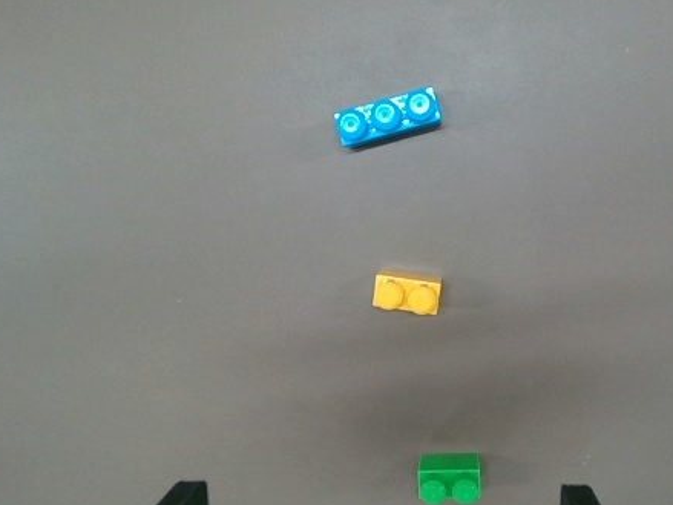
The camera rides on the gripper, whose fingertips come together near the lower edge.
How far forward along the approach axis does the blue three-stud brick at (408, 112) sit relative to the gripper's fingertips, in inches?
15.1 in or so.

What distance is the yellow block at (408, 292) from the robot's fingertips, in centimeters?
Close to 40.3 cm.

